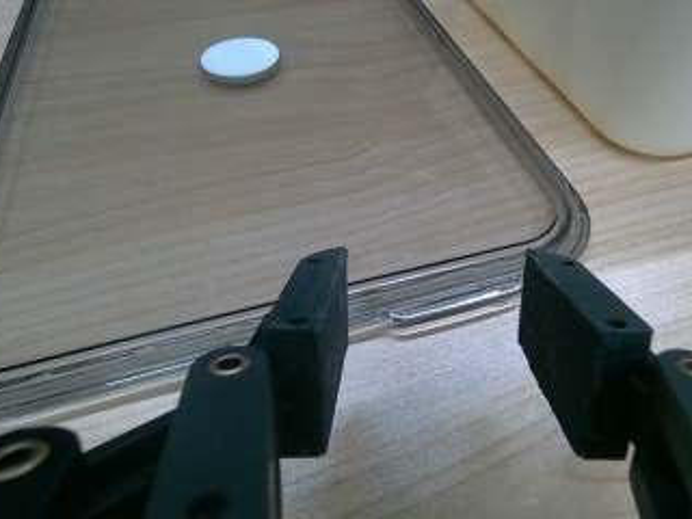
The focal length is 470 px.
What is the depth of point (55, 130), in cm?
18.7
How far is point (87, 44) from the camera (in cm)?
22.9
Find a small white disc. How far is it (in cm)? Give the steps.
Position in the image: (238, 61)
Edges: (200, 61), (280, 61)
Size in pixels = 280 - 200 = 80 px
Real size ≈ 3.7 cm
Distance = focal length · real size / size in pixels = 470 · 3.7 / 80 = 21.7 cm
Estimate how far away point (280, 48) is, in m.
0.231
